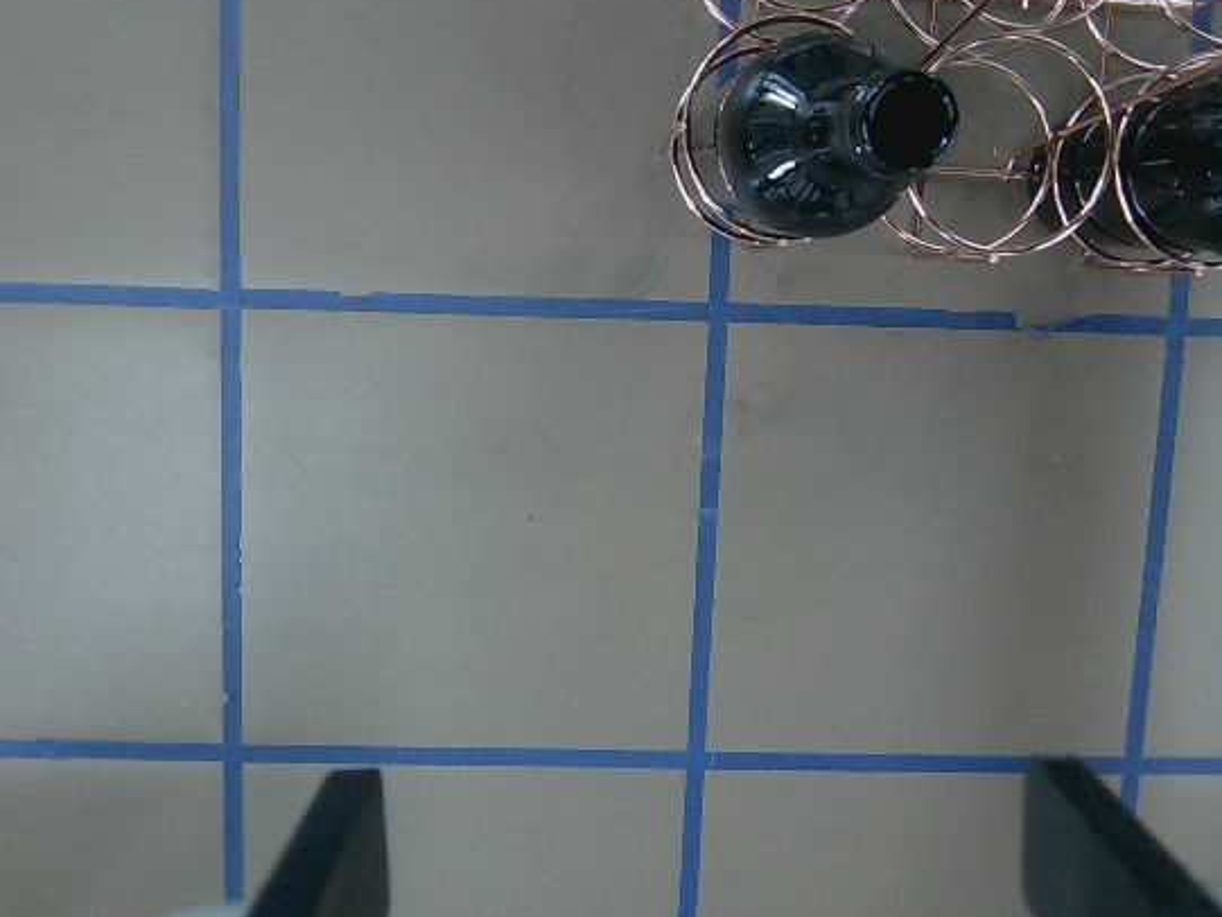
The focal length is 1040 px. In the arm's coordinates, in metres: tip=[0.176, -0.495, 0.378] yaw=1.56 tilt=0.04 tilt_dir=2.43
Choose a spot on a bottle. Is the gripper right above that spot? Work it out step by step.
Bottle: at (787, 127)
Spot straight below the gripper: (627, 466)
Error right in the picture ≈ 0.050 m
Error up in the picture ≈ 0.137 m
Picture right, in the arm's axes = (cos(yaw), sin(yaw)) = (cos(1.56), sin(1.56)) = (0.011, 1.000)
Picture up, in the arm's axes = (-sin(yaw), cos(yaw)) = (-1.000, 0.011)
Move = error right × picture right + error up × picture up = 0.050 × (0.011, 1.000) + 0.137 × (-1.000, 0.011) = (-0.136, 0.052) m
Target = tip + move = (0.176, -0.495) + (-0.136, 0.052) = (0.040, -0.443) m
Distance to move = √((-0.136)² + 0.052²) = 0.146 m
Lined up (within 0.02 m)? 0.146 ≥ 0.02, so no
